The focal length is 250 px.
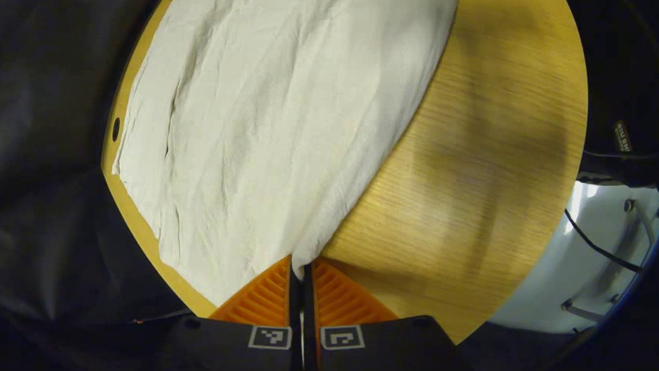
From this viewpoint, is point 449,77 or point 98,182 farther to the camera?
point 98,182

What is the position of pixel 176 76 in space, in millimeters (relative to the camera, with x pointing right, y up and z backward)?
(-164, 129, -205)

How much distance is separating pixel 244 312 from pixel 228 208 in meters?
0.10

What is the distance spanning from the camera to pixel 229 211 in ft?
0.56

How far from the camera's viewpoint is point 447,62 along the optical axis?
10.0 centimetres

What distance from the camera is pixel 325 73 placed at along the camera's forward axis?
5.08 inches

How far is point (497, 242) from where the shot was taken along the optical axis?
0.10 m

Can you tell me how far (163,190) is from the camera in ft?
0.72

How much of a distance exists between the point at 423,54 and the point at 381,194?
0.08 meters

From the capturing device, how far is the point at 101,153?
409 millimetres

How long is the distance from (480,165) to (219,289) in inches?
8.51

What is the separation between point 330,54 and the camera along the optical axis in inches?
4.95

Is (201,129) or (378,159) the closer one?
(378,159)

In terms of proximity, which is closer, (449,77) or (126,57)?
(449,77)

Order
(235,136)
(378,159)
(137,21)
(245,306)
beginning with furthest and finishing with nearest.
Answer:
(137,21)
(235,136)
(378,159)
(245,306)

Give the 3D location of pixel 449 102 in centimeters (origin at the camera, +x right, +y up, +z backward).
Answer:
(5.9, 4.3, -10.3)

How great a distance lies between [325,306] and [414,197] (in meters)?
0.07

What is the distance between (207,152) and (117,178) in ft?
1.05

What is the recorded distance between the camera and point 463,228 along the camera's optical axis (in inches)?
4.15

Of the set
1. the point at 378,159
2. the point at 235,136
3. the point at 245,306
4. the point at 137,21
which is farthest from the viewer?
the point at 137,21

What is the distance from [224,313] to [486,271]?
12.0 cm

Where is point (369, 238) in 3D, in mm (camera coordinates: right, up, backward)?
(21, -32, -128)

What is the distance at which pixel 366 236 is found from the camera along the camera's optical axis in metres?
0.13
